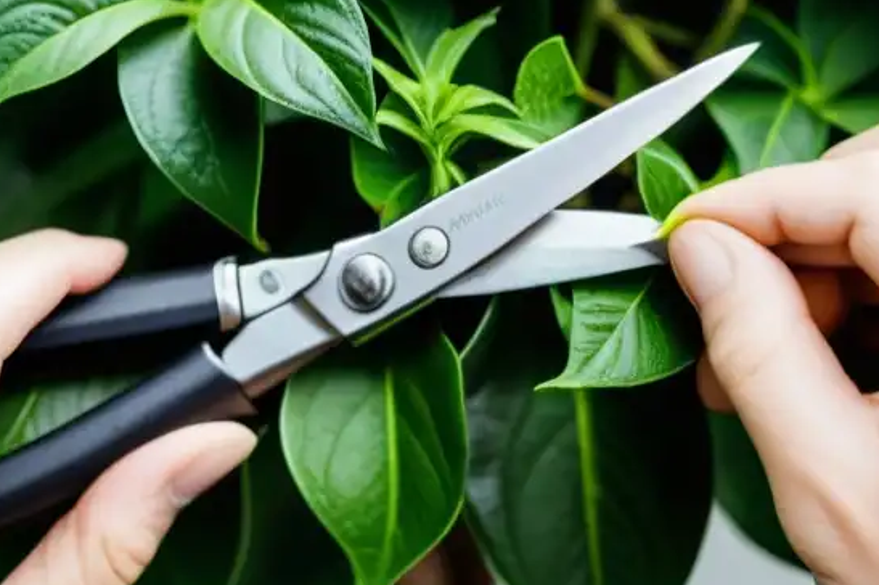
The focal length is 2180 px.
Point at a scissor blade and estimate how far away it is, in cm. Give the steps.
Position in the image: (498, 204)
Opposite edges: (320, 314), (752, 50)
Size in pixels = √((752 − 320)² + (314 − 50)²) = 506 px
Physical size ≈ 10.2 cm
Depth = focal length × physical size / size in pixels = 2180 × 10.2 / 506 = 43.9 cm
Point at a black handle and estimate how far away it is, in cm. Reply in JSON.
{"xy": [87, 449], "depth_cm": 44.2}
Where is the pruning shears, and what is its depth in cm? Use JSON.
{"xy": [327, 302], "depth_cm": 44.3}
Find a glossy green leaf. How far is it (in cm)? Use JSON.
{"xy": [584, 494], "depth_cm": 46.4}
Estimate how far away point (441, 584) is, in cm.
58.3
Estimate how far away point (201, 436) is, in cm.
44.1
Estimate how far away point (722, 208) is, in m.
0.43
